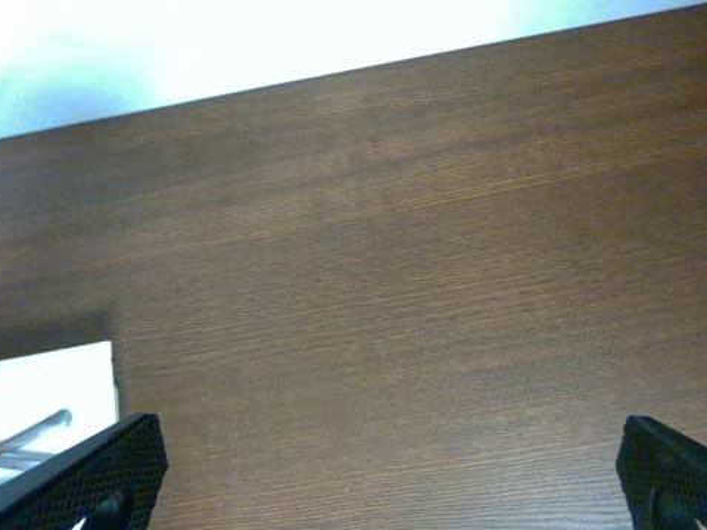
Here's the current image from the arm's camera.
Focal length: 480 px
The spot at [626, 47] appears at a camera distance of 0.417 meters.
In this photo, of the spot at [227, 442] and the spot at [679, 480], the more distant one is the spot at [227, 442].
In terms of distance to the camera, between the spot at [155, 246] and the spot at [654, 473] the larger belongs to the spot at [155, 246].
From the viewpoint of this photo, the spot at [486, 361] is 0.367 meters away.
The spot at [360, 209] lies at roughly 0.414 meters from the camera.
